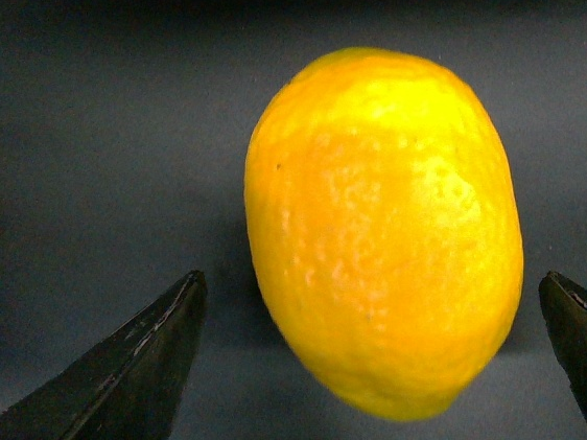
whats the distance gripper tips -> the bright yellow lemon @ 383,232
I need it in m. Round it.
0.03 m.
